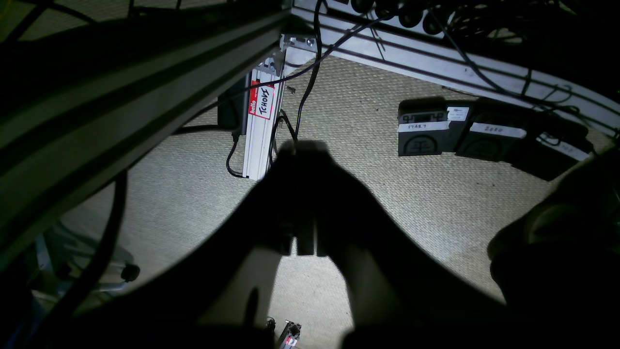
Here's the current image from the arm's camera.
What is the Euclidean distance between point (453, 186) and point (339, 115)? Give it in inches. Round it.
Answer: 15
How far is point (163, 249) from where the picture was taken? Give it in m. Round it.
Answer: 1.13
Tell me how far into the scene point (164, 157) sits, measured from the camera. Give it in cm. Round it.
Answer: 84
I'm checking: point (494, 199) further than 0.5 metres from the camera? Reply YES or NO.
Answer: YES.
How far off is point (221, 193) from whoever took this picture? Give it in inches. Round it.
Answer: 35
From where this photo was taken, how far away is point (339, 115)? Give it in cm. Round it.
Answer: 67
